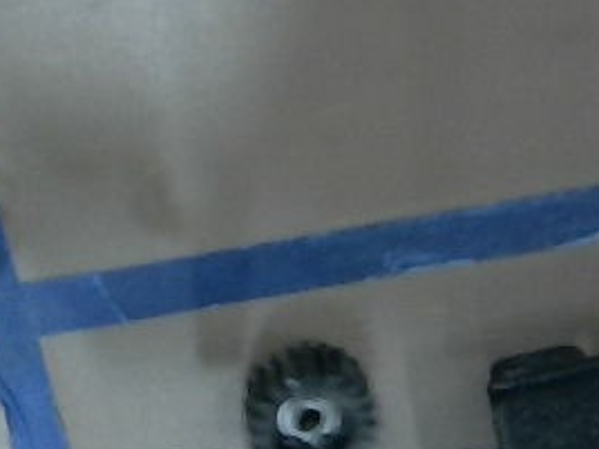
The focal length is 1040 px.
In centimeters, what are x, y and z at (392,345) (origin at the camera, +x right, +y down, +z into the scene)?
(1.6, 2.0, 17.8)

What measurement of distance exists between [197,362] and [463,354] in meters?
0.045

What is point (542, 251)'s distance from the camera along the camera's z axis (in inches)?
6.77

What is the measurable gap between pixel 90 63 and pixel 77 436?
6.7cm

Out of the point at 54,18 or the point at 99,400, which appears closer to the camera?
the point at 54,18

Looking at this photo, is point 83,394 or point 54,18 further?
point 83,394

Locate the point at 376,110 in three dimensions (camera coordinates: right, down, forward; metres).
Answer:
(0.012, -0.018, 0.161)

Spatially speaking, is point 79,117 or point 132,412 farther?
point 132,412

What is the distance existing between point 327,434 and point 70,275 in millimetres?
50

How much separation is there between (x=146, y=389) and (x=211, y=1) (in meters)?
0.068

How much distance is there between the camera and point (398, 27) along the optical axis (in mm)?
156

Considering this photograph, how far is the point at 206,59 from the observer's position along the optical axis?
0.157 meters

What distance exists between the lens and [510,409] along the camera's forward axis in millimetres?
172

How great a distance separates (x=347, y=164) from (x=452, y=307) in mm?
31

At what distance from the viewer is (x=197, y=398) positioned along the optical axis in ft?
0.592

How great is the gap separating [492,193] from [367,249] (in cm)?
2.2

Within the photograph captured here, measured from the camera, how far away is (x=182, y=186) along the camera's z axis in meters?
0.165

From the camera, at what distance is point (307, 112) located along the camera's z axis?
0.161 metres

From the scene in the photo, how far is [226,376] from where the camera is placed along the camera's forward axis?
0.179 meters

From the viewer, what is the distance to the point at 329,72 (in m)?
0.159

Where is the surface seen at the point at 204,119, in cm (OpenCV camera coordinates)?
(-1.5, -1.6, 16.1)
